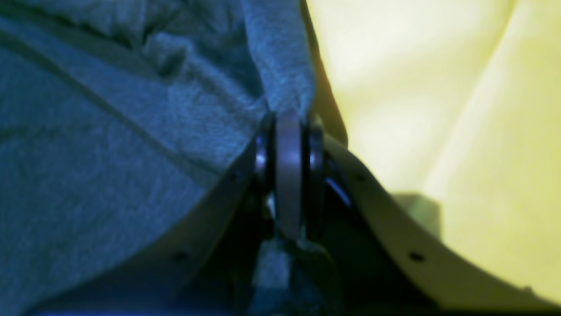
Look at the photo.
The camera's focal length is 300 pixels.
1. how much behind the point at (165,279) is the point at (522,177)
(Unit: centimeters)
10.6 cm.
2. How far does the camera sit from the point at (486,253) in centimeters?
15.9 cm.
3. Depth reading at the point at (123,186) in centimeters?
17.1 cm.
